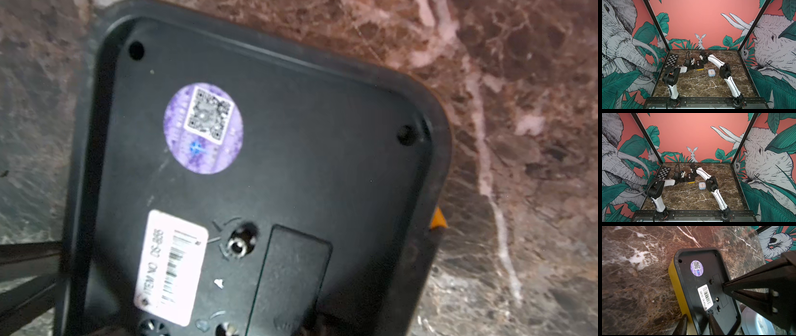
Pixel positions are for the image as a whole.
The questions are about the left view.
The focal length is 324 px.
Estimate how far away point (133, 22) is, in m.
0.087
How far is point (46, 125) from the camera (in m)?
0.138
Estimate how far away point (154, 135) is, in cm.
9.3
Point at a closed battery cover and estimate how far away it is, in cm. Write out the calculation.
Pixel: (283, 301)
Edges: (251, 309), (300, 324)
Span in the image = √((300 − 251)² + (324 − 309)²) = 51 px
Real span ≈ 1.5 cm
Depth = focal length × real span ÷ span in the image = 324 × 1.5 ÷ 51 = 9.5 cm
